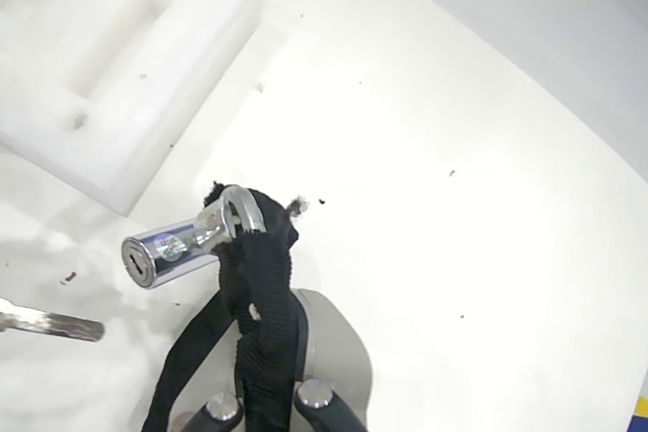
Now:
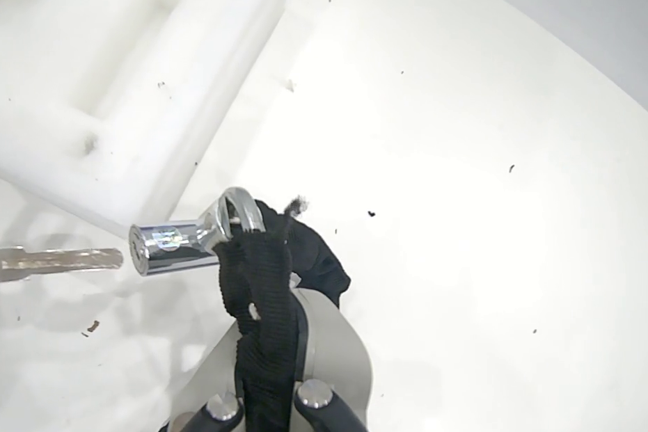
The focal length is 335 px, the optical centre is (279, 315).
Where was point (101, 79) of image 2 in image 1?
[94, 68]
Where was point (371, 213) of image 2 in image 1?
[321, 201]
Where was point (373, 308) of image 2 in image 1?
[320, 283]
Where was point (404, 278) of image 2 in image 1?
[350, 260]
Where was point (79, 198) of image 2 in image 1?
[66, 163]
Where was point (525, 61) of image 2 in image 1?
[478, 79]
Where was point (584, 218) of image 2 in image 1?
[522, 222]
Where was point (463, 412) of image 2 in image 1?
[396, 383]
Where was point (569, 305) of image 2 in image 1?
[502, 297]
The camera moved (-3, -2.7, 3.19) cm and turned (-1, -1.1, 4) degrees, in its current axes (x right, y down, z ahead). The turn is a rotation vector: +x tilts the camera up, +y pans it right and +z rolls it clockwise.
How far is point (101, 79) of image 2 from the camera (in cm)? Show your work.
Same point in image 1: (94, 68)
Lens distortion: too large to triangulate
Depth ~ 18.1 cm
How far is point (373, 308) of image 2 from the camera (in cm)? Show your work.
Same point in image 1: (320, 283)
Lens distortion: small
Without the rotation = (320, 283) rotated by (1, 1.1, -4) degrees = (324, 274)
Parallax in x = 324 - 373 = -49 px
Pixels from centre = 324 - 279 = 45 px
Depth = (focal length * move right - pixels from centre * move ahead) / parallax = (335 * (-3) - 45 * 3.19) / (-49) = (-1005 - 143.55) / (-49) = -1148.55 / (-49) = 23.4 cm
